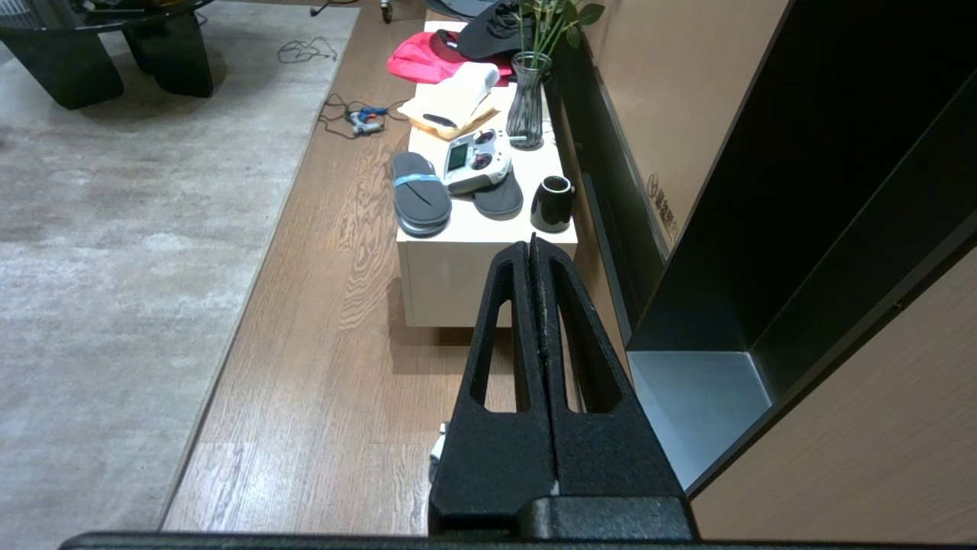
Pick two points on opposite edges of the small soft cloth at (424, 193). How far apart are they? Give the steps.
Actual span ≈ 11.4 cm
Edge pixels: (393, 195), (447, 193)
Span in the image = sqrt((447 - 393)^2 + (195 - 193)^2) = 54 px
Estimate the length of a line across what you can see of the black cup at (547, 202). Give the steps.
Actual span ≈ 8.3 cm
Edge pixels: (533, 200), (572, 207)
Span in the image = sqrt((572 - 533)^2 + (207 - 200)^2) = 40 px
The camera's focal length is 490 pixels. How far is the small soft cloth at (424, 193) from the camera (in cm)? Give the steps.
Depth = focal length * actual span / span in the image = 490 * 11.4 / 54 = 103.4 cm
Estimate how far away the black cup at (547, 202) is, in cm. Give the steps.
Depth = focal length * actual span / span in the image = 490 * 8.3 / 40 = 101.7 cm
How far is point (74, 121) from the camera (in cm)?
191.7
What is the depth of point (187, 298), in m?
1.376
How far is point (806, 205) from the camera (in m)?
0.689
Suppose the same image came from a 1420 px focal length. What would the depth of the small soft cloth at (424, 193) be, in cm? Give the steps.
Depth = focal length * actual span / span in the image = 1420 * 11.4 / 54 = 299.8 cm
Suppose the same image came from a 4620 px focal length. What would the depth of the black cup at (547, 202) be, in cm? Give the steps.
Depth = focal length * actual span / span in the image = 4620 * 8.3 / 40 = 958.6 cm
